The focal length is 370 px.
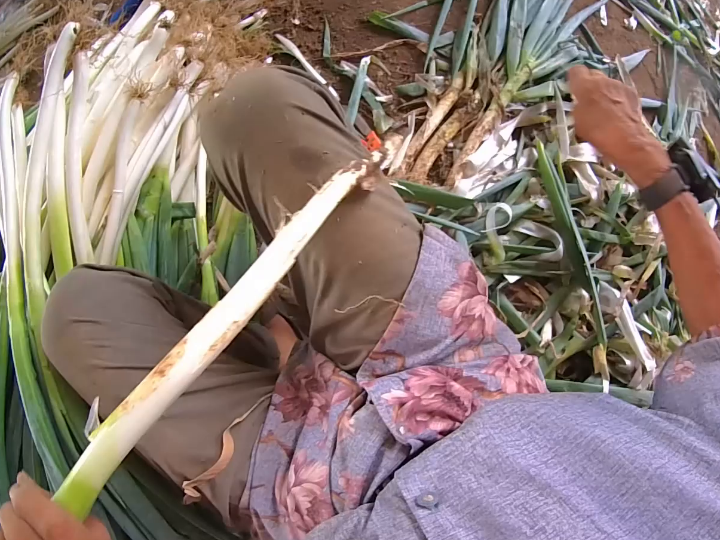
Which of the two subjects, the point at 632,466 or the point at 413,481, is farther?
the point at 413,481

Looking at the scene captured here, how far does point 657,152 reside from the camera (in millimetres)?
254

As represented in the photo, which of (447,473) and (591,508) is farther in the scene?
(447,473)

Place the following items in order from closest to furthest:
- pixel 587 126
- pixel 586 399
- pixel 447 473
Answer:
pixel 447 473
pixel 586 399
pixel 587 126

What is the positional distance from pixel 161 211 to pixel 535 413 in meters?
0.557

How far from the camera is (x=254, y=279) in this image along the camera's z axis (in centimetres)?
17.5

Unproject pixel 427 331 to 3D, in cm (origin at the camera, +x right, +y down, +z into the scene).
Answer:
(5.6, 5.1, 29.9)

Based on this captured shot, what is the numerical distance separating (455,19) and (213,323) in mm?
827

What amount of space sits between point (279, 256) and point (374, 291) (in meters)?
0.121

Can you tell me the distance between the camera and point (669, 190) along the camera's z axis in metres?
0.244

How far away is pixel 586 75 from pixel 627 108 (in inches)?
2.12

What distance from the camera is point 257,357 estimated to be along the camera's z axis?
48.7 centimetres

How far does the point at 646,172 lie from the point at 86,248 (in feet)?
1.998

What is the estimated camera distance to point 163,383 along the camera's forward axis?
14.0cm

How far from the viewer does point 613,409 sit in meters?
0.202

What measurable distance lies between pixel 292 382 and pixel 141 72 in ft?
1.424

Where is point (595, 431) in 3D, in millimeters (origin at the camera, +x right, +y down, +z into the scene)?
(145, 98, 176)

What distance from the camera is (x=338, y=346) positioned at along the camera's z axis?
1.098ft

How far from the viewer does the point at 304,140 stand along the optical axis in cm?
25.7

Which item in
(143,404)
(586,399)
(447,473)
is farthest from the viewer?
(586,399)

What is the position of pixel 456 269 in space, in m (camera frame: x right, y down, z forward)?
(0.084, -0.001, 0.313)

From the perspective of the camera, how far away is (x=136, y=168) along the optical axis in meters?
0.406

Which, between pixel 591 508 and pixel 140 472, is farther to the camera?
pixel 140 472
